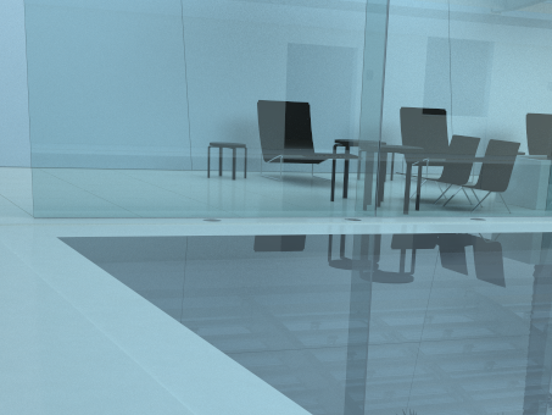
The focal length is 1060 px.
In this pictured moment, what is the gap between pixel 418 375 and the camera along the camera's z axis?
5.82 m

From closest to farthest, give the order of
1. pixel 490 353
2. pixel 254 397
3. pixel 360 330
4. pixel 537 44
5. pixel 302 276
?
pixel 254 397, pixel 490 353, pixel 360 330, pixel 302 276, pixel 537 44

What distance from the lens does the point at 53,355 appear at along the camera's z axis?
577cm

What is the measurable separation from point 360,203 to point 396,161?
0.65 metres

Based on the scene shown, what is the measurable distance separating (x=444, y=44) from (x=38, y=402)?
8953 mm

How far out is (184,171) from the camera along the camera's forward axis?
11861 mm

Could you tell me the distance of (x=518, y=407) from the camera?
526 centimetres

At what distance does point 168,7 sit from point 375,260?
11.8ft

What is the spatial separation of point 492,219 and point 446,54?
6.55ft

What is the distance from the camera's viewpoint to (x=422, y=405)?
17.1ft

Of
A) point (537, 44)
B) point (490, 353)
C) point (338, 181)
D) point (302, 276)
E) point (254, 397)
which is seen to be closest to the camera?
point (254, 397)

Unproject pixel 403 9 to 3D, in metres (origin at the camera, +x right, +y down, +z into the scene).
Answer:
(1.45, -2.14, 12.64)

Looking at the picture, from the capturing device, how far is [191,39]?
11744mm

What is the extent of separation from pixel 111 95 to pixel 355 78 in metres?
2.77

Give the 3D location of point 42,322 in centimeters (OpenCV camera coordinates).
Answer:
(-141, 70, 655)

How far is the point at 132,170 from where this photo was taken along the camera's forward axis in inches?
458

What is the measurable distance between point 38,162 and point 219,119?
1.98 m

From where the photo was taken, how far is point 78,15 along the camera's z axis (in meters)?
11.3

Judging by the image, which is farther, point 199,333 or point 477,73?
point 477,73

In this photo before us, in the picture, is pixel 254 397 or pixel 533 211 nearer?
pixel 254 397

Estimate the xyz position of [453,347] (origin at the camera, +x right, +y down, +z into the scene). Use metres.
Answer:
(1.10, 0.84, 6.53)

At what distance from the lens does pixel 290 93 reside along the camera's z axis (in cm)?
1223

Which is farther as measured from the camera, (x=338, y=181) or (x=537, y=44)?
(x=537, y=44)
